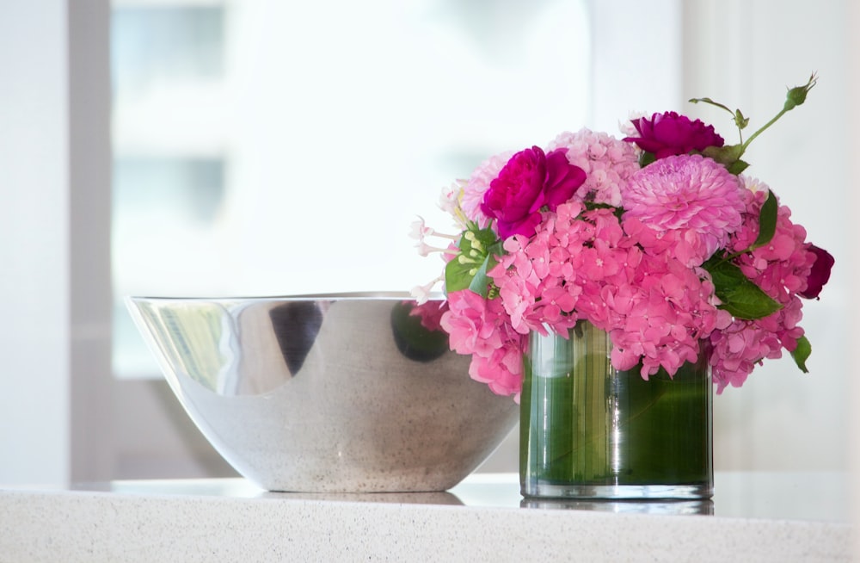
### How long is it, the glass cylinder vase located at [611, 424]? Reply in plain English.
It's about 133 millimeters long.

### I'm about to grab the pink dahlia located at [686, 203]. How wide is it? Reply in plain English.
77 millimeters, roughly.

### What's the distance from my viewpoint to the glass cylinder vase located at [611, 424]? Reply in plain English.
Looks like 1046 millimeters.

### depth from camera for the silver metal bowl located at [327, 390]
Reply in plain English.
1145 millimeters, roughly.

